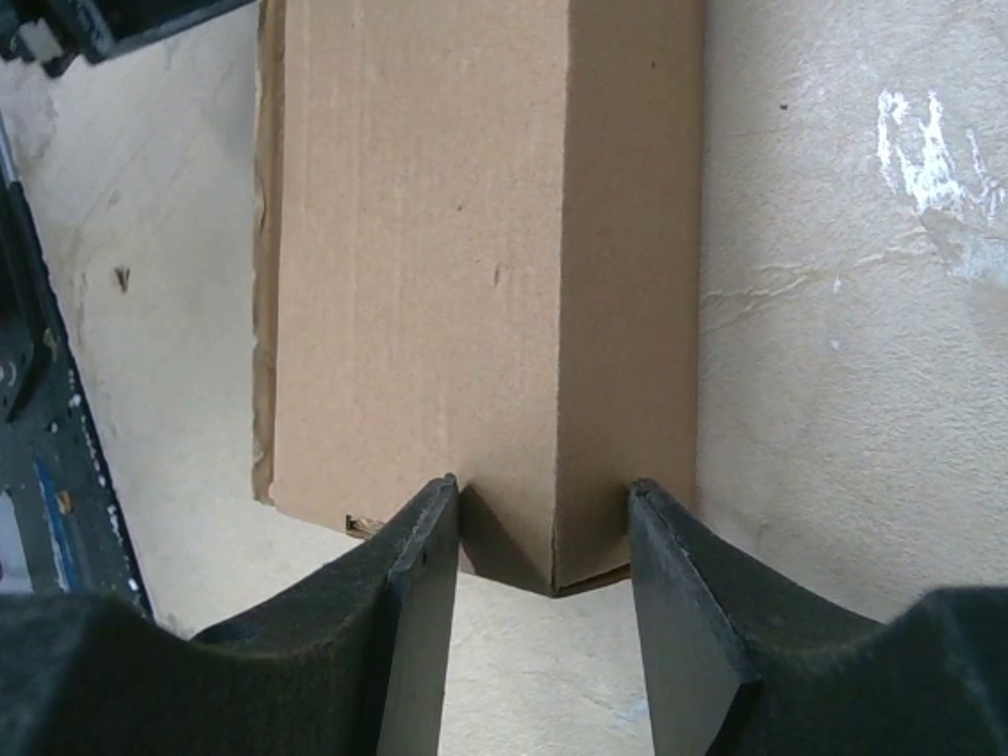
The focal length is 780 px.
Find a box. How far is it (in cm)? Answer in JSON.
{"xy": [477, 252], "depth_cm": 14.7}
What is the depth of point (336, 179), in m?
0.176
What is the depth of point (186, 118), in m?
0.334
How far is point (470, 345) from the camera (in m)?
0.148
